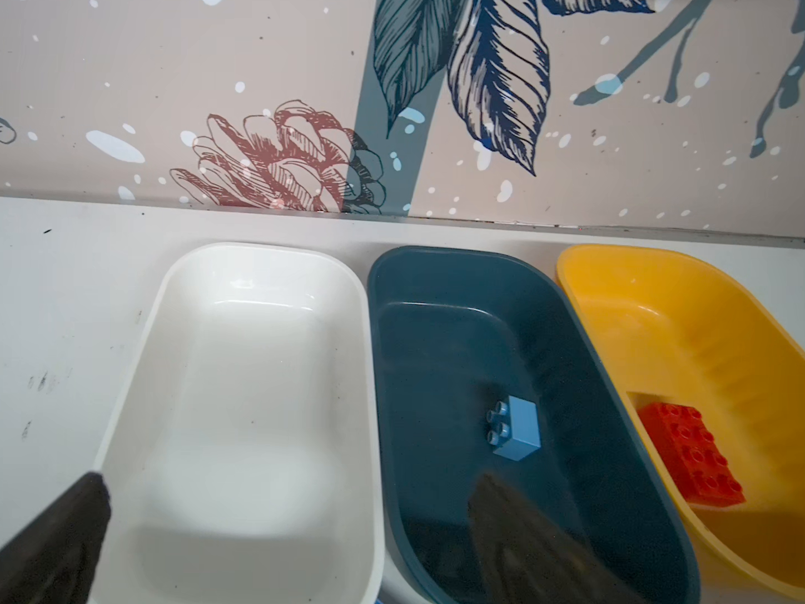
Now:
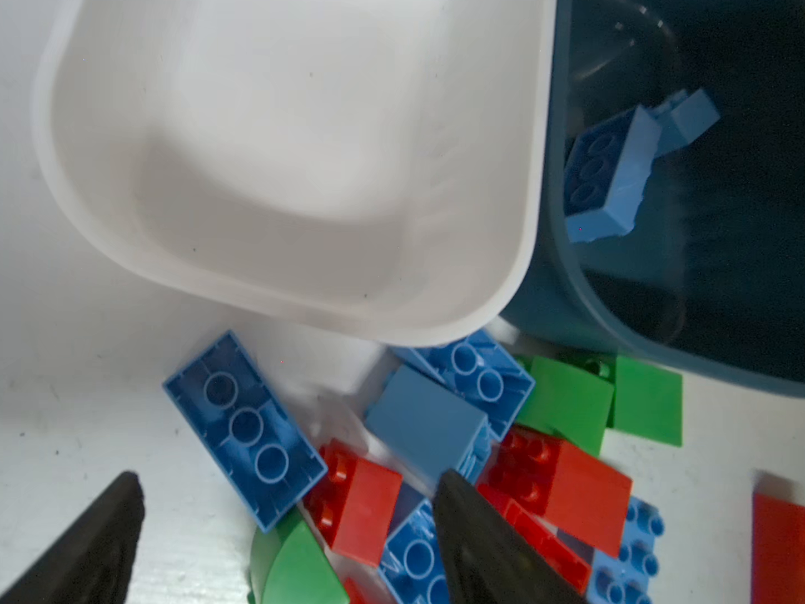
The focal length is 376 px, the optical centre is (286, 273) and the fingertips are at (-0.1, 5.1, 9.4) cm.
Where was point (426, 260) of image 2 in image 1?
[346, 556]
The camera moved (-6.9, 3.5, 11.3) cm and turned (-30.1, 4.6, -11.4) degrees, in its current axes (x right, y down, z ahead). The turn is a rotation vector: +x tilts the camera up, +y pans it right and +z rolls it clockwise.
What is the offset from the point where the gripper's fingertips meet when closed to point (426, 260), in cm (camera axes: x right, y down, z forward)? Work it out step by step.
Match in image 1: (346, 556)
Lens distortion: small
Corrected for the turn = (346, 556) rotated by (30.1, -4.6, 11.4) degrees = (278, 321)
Shift in x = 278 − 426 = -148 px
Pixels from centre = 278 − 286 = -8 px
Depth = (focal length × move right − pixels from centre × move ahead) / shift = (376 × (-6.9) − (-8) × 11.3) / (-148) = (-2594.4 − (-90.4)) / (-148) = -2504 / (-148) = 16.9 cm
Right of the camera = (x − centre x) × depth / focal length = (426 − 286) × 16.9 / 376 = 6.3 cm
Down from the camera = (y − centre y) × depth / focal length = (260 − 273) × 16.9 / 376 = -0.6 cm
From the fingertips = (right, down, depth) − fingertips = (6.3, -0.6, 16.9) − (-0.1, 5.1, 9.4) = (6.4, -5.7, 7.5) cm
Would the fingertips close on that exact spot? no
